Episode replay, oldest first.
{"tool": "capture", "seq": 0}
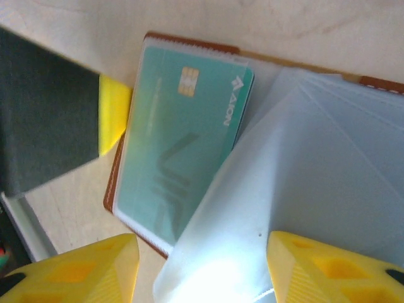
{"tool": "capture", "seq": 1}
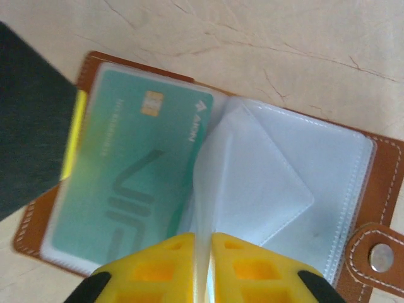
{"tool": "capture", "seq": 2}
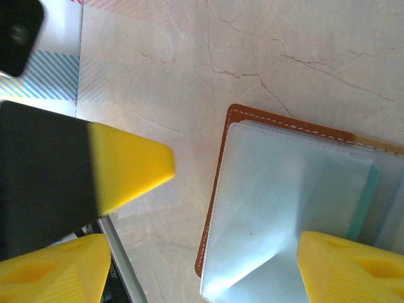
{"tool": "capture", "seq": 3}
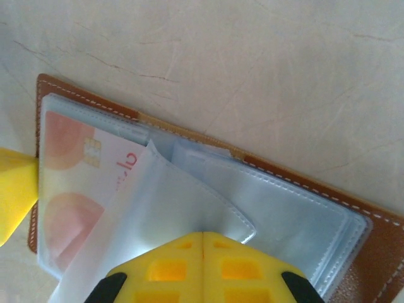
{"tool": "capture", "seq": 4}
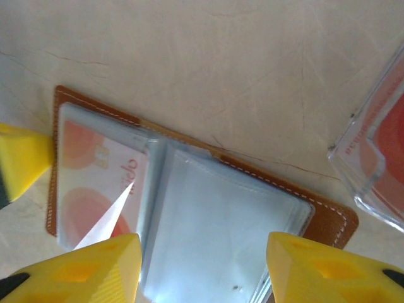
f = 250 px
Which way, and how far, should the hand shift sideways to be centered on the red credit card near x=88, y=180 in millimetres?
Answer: left by 62
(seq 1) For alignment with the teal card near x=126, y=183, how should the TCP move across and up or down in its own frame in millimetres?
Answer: left by 34, up by 11
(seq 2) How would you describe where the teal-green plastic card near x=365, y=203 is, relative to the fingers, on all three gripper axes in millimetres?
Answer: right by 55, up by 20, back by 1
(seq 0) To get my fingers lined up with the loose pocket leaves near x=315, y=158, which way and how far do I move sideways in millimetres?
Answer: right by 40
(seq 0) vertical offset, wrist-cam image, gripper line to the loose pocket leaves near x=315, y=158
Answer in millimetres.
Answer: up by 32
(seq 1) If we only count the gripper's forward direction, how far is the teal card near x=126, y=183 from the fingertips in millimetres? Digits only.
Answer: 26
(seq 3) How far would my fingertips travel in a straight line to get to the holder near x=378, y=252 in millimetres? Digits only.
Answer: 58
